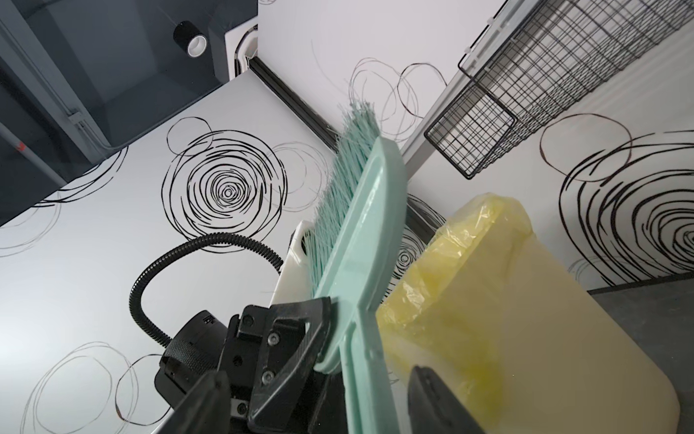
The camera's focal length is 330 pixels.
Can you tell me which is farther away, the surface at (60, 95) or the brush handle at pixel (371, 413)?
The surface at (60, 95)
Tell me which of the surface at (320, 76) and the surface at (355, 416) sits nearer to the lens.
The surface at (355, 416)
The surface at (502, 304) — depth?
35.2 centimeters
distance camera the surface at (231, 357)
21.2 centimeters
